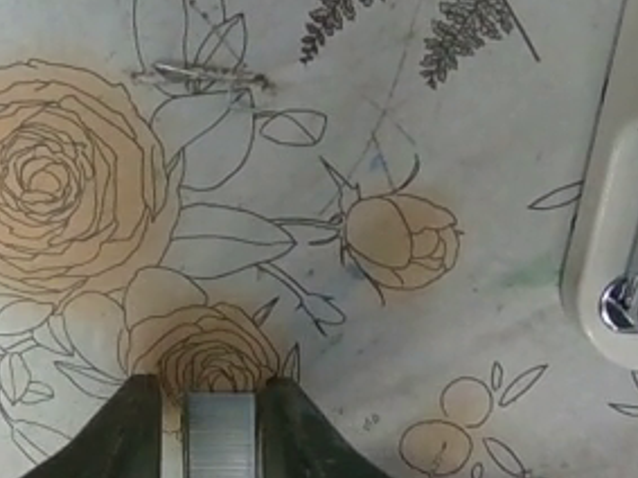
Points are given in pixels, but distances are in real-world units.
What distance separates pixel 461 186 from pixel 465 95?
0.014 m

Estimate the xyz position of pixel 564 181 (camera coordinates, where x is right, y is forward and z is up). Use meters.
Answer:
(0.038, 0.144, 0.009)

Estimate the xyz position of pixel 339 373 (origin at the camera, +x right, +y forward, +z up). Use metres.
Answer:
(0.003, 0.150, -0.023)

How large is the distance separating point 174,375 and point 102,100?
47 mm

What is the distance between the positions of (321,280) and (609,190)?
0.045 meters

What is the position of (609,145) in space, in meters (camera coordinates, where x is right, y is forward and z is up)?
(0.042, 0.136, 0.014)

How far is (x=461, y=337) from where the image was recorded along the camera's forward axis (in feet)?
0.492

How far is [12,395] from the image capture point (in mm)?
146

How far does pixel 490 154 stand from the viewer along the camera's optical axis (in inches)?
5.56

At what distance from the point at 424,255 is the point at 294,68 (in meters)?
0.037

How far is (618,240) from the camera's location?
0.138 m

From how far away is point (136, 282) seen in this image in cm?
14.2

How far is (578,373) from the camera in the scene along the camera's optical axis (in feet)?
0.504

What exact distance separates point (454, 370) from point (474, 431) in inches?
0.49

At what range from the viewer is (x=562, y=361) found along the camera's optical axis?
6.02 inches

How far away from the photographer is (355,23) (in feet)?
0.438

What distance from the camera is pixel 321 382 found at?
15.0 centimetres
